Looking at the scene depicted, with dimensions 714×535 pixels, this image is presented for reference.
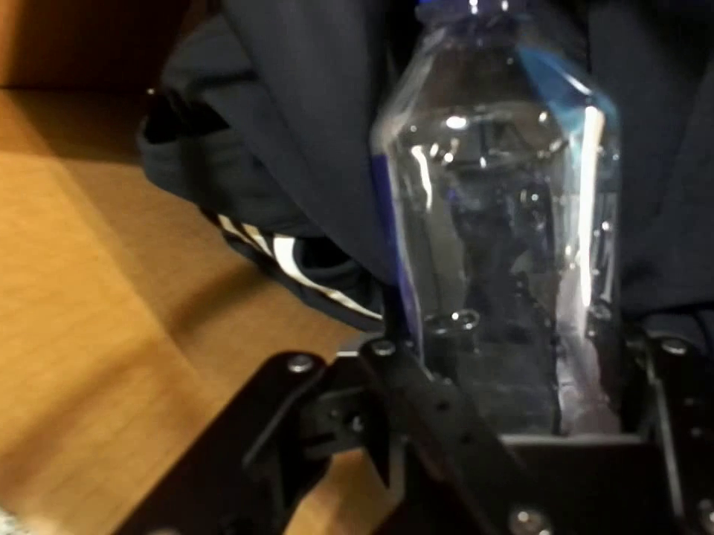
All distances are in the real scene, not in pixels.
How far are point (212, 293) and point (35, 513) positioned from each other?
0.366 ft

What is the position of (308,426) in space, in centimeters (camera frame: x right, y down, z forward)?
(-1.0, 3.2, 11.1)

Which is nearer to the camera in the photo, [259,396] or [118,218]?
[259,396]

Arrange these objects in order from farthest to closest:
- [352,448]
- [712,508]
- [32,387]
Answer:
1. [32,387]
2. [352,448]
3. [712,508]

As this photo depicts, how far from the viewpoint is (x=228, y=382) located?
0.605 ft

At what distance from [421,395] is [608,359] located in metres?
0.063

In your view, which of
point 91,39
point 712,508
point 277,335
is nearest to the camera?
point 712,508

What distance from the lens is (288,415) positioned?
10.2 cm

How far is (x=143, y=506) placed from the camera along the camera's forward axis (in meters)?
0.083

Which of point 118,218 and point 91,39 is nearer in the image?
point 118,218

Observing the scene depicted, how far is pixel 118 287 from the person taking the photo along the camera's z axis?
0.191m

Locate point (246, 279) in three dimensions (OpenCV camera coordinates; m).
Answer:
(-0.048, 0.005, 0.244)

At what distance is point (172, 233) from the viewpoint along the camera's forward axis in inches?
9.44

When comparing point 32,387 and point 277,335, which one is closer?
point 32,387

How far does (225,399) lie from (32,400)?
0.178 ft

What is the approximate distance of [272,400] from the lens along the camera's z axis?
0.106 meters

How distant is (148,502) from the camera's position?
0.273 ft

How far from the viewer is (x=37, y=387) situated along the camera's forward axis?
142mm

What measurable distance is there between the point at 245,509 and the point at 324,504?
89 millimetres

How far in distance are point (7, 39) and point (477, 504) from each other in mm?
265

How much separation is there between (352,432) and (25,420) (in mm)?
77

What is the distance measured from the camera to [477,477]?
76 mm

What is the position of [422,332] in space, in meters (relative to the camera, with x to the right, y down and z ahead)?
(0.017, 0.017, 0.138)
